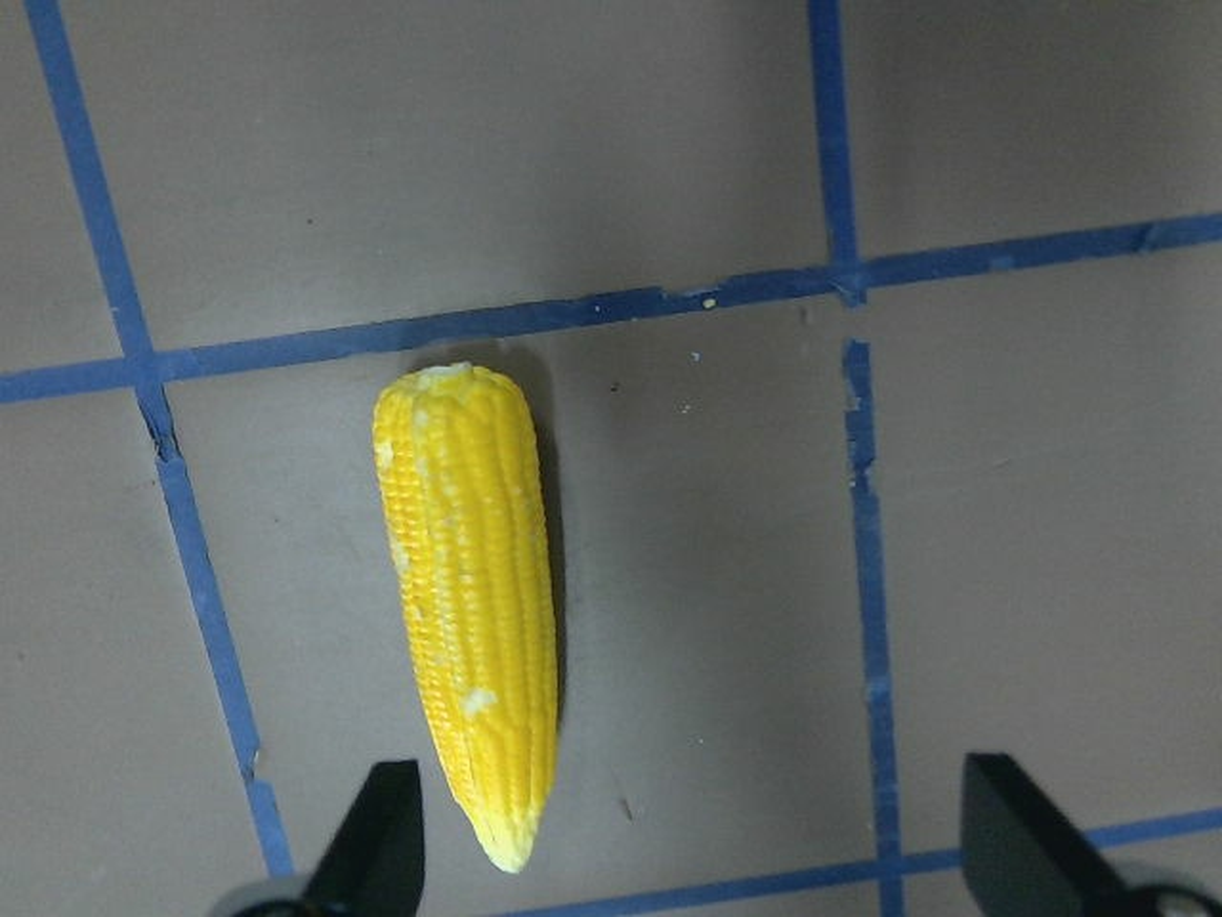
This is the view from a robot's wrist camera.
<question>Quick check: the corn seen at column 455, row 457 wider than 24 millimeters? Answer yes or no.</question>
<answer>Yes</answer>
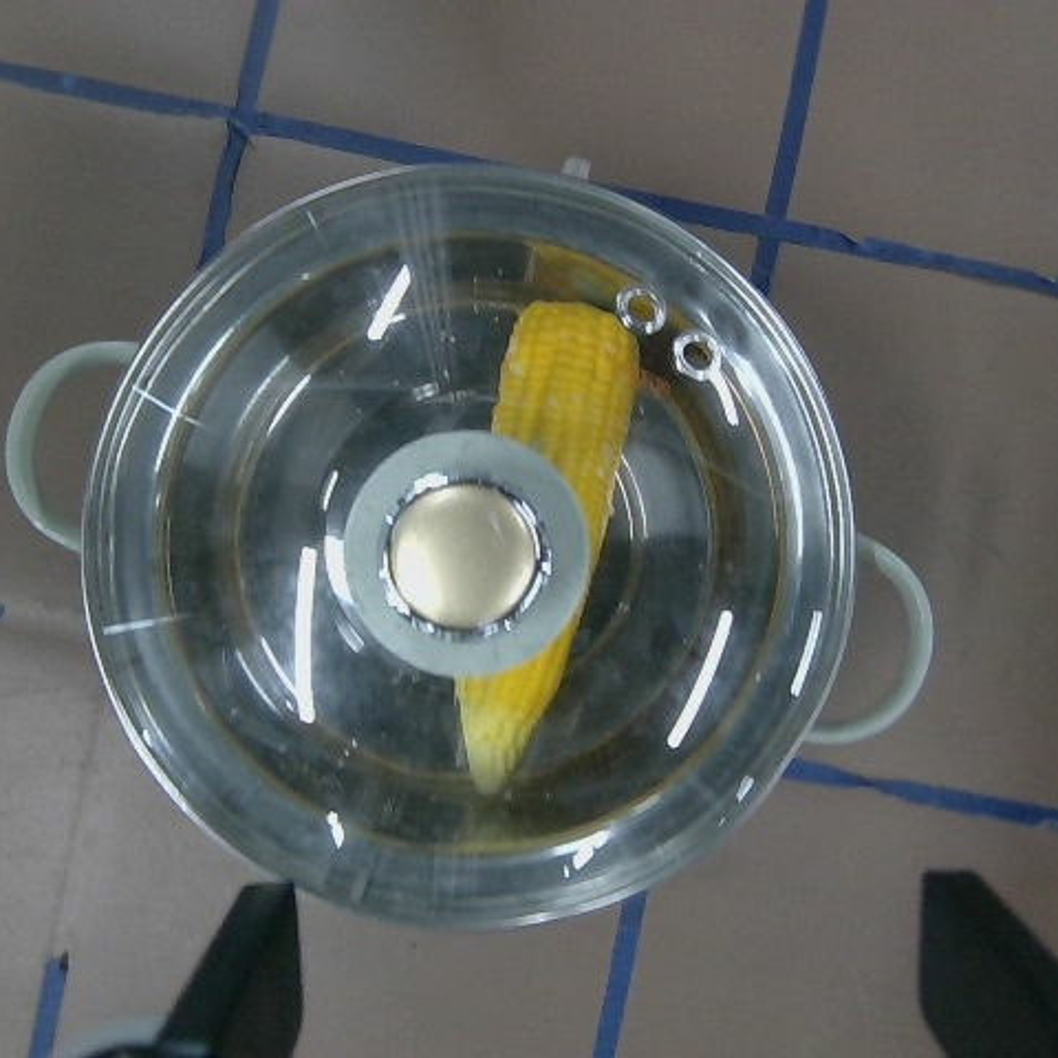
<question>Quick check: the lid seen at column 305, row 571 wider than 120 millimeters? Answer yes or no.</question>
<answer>Yes</answer>
